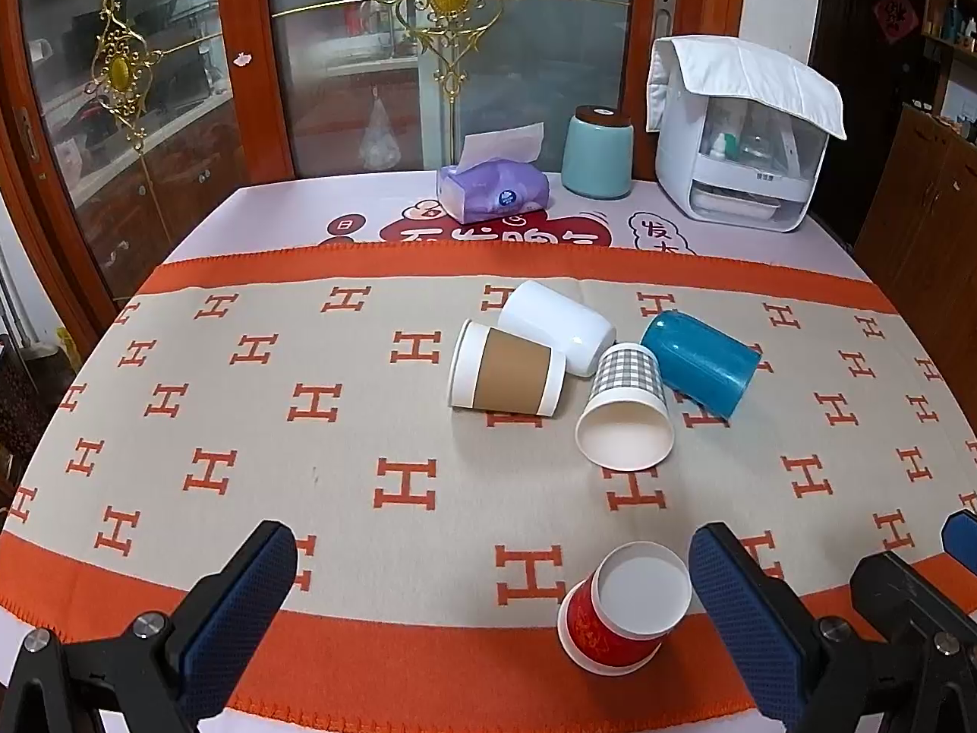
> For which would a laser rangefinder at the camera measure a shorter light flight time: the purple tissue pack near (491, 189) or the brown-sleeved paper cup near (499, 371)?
the brown-sleeved paper cup
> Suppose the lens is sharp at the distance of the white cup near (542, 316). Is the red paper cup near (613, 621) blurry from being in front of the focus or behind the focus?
in front of the focus
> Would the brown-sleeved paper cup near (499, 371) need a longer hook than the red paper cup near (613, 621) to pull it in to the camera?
yes
